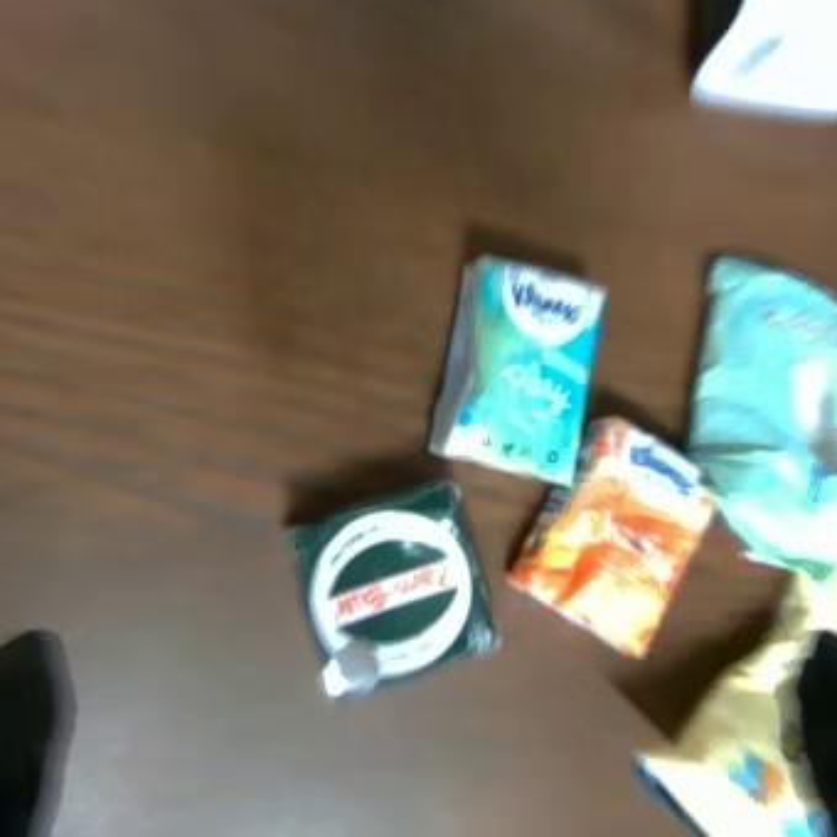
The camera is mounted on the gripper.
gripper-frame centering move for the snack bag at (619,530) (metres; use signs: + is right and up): (0.07, -0.10)
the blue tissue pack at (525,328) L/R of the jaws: right
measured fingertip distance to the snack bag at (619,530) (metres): 0.21
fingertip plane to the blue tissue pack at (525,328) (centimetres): 20
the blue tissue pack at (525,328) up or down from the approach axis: down
